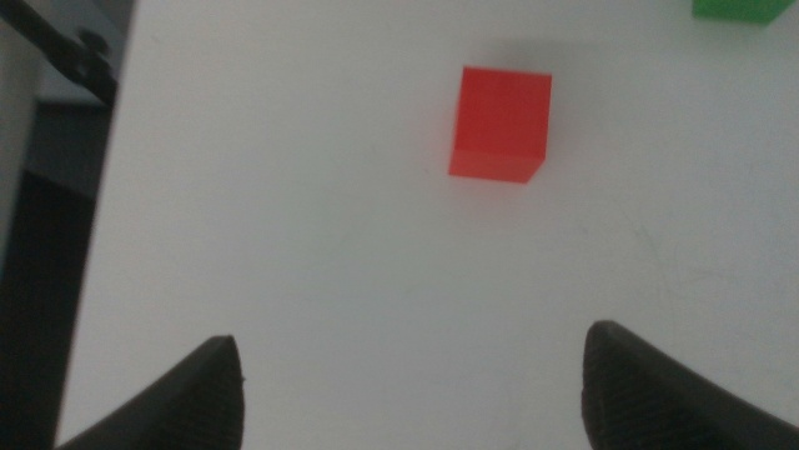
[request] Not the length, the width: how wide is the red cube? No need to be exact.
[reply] Approximately 5cm
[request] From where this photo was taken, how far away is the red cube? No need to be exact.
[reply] Approximately 31cm
